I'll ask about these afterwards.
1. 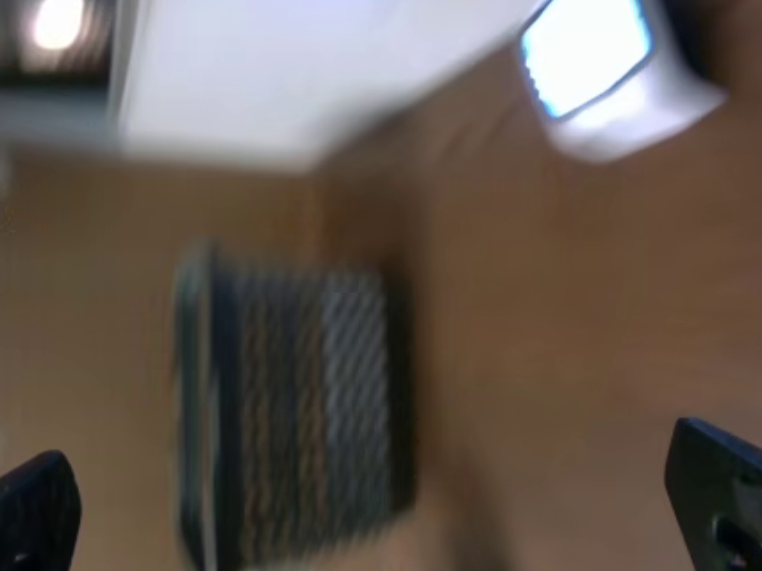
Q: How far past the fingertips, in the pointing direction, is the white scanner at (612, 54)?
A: 13 inches.
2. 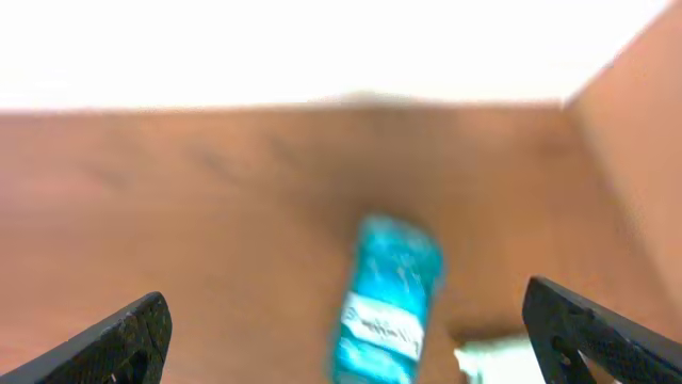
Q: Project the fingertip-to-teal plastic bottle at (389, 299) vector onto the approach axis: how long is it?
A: 6 inches.
